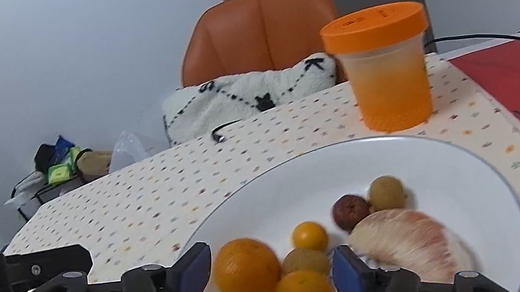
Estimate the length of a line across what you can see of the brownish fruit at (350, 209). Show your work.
Real span ~ 2.4 cm
Edges: (336, 223), (363, 198)
Span in the image = sqrt((363 - 336)**2 + (223 - 198)**2) = 37 px
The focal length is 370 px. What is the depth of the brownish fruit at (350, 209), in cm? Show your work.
Depth = focal length * real span / span in the image = 370 * 2.4 / 37 = 24.0 cm
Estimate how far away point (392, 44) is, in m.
0.285
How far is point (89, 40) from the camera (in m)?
1.608
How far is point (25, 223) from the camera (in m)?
1.938
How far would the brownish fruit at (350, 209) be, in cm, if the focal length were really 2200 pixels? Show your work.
Depth = focal length * real span / span in the image = 2200 * 2.4 / 37 = 142.7 cm
